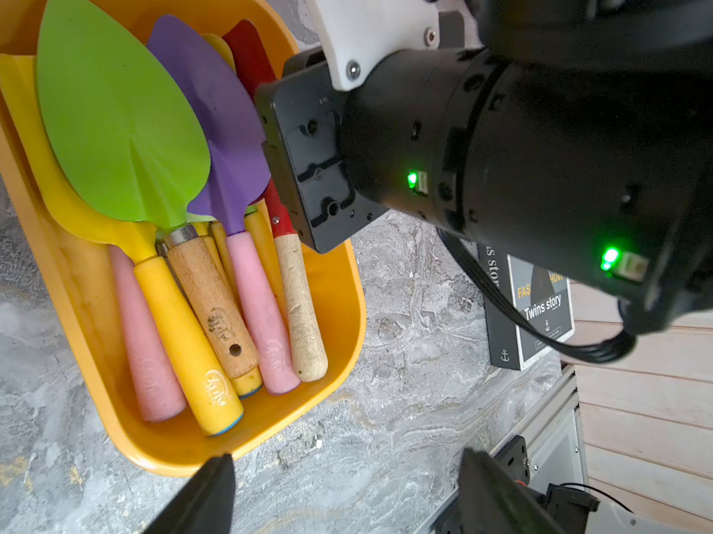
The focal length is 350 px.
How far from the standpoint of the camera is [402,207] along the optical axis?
0.402 ft

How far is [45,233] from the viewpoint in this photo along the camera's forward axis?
0.15 meters

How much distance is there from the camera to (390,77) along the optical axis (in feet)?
0.39

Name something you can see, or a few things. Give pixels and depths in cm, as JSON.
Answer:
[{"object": "yellow shovel", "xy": [179, 336], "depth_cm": 18.9}, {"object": "red-bladed shovel", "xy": [300, 300], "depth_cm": 22.4}, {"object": "purple-bladed shovel", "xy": [224, 124], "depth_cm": 19.8}, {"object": "green-bladed shovel", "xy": [119, 114], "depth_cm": 16.5}]

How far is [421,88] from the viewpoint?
10.9cm

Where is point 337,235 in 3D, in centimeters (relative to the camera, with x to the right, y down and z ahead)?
(-0.8, -1.2, 14.2)

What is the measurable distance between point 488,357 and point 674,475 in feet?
1.33

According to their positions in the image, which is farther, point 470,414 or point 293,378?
point 470,414

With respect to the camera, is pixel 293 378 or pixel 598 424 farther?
pixel 598 424

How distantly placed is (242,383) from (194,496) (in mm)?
139

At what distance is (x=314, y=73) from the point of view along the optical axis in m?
0.12

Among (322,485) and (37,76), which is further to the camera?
(322,485)

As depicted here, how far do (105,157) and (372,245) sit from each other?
227 millimetres

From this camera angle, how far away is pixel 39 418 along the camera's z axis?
188 mm

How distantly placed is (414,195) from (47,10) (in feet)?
0.57

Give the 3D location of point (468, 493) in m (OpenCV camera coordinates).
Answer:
(0.028, 0.053, 0.089)

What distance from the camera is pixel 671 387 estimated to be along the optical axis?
0.56m

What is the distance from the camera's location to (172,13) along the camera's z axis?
0.18 meters
